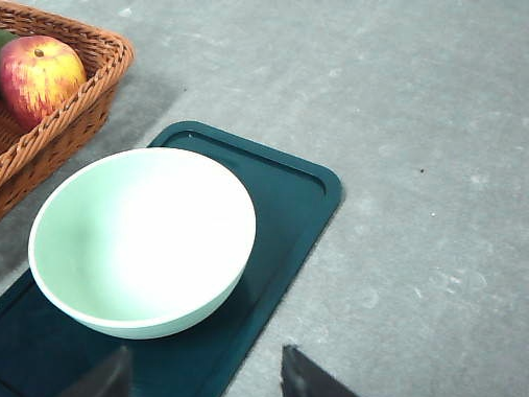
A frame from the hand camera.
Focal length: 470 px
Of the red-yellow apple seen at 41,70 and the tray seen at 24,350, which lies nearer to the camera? the tray
